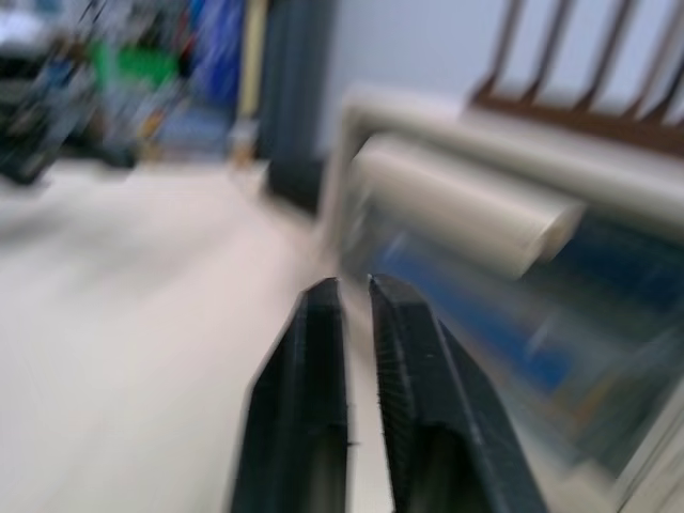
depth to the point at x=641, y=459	0.177 metres
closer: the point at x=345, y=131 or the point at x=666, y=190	the point at x=666, y=190
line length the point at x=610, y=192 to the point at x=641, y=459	0.113 metres
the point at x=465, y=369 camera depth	0.066 metres
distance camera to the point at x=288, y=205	0.588 metres
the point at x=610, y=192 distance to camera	0.173 metres
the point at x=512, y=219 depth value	0.181 metres
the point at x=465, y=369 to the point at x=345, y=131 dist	0.269 metres
